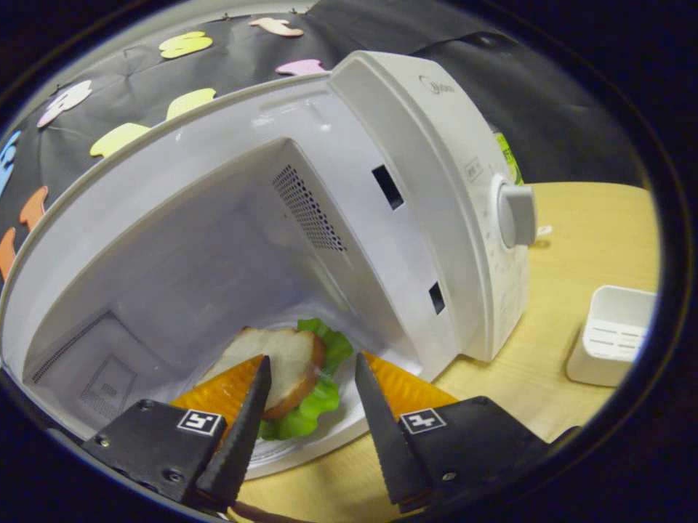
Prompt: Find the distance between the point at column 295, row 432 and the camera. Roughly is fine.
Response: About 9 centimeters

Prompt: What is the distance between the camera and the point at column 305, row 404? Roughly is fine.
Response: About 11 centimeters

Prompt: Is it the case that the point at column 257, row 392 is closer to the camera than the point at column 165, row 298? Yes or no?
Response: Yes

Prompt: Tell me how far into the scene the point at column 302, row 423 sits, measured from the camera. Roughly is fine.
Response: About 10 centimeters

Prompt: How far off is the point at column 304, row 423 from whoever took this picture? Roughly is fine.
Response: About 10 centimeters

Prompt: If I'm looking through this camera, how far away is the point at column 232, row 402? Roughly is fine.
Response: About 8 centimeters

